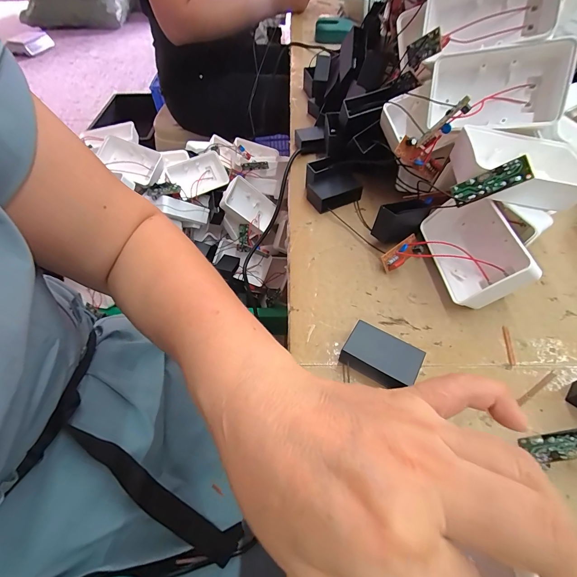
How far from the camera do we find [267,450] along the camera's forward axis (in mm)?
117

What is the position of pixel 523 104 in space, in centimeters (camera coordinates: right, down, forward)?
(18.7, -14.6, 25.1)

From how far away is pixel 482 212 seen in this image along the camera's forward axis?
0.26 metres

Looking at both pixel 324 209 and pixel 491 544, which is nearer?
pixel 491 544

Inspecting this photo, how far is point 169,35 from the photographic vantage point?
72.2cm

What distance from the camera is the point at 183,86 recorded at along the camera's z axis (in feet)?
2.95

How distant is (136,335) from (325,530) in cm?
31.9

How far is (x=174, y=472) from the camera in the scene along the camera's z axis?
35.5 centimetres

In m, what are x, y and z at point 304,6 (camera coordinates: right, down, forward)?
(0.036, -0.631, 0.705)

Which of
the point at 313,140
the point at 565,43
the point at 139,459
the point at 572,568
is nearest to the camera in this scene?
the point at 572,568

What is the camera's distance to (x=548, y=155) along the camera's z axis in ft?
0.83

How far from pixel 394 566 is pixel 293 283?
0.20 m

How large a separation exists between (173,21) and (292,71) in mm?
400

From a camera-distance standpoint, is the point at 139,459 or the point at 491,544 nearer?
the point at 491,544

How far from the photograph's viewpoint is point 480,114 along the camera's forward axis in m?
0.24

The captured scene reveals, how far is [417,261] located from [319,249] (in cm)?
8.7

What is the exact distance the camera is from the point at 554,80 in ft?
0.78

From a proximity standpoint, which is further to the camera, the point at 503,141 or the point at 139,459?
the point at 139,459

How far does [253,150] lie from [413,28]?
37.2 cm

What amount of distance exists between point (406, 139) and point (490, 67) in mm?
83

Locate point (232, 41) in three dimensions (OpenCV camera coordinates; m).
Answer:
(-0.148, -0.650, 0.830)

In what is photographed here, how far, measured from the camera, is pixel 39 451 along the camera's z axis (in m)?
0.25

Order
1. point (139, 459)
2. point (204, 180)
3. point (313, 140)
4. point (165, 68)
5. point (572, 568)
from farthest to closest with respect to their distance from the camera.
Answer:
point (165, 68), point (204, 180), point (313, 140), point (139, 459), point (572, 568)
